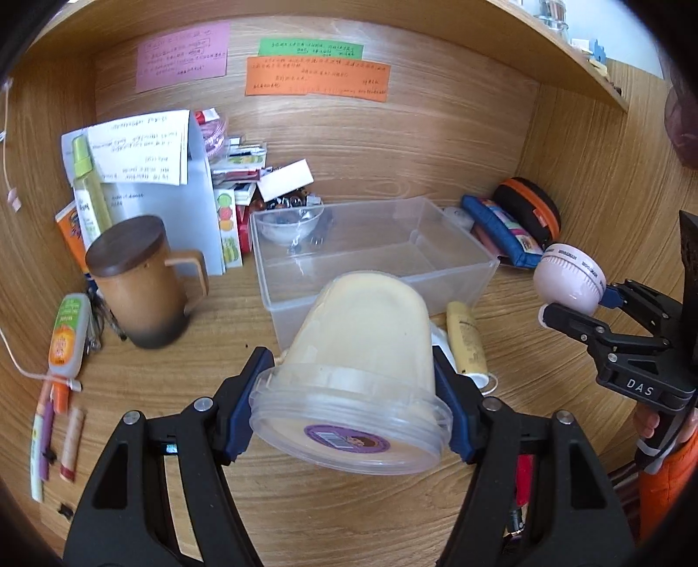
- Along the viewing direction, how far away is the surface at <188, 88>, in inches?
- Roughly 10 inches
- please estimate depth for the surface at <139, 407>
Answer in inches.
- Roughly 7 inches
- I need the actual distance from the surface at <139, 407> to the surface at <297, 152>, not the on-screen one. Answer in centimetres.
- Roughly 39 centimetres
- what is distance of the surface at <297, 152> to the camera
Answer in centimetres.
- Roughly 37 centimetres
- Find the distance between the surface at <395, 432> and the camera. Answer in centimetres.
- Roughly 6 centimetres
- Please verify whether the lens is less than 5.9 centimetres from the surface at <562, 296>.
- No
